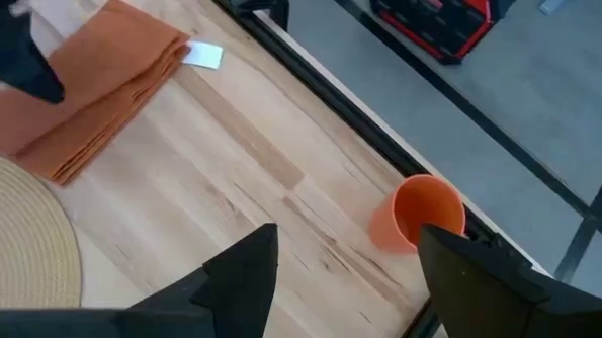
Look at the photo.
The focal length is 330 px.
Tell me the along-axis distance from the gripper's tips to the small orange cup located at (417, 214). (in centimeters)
25.5

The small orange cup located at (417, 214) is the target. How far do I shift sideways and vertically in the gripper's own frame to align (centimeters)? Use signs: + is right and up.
(10.1, -11.6)

